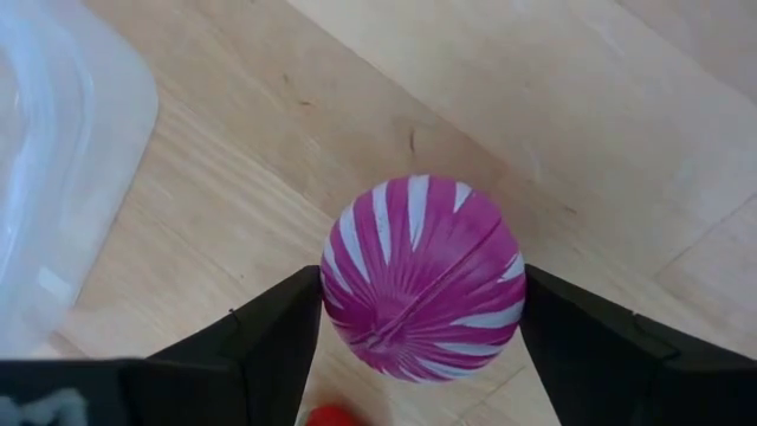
In a straight line, how far is the striped magenta fruit @ (422, 278) from the fingertips?
(1) 2.2 cm (2) 1.2 cm
1
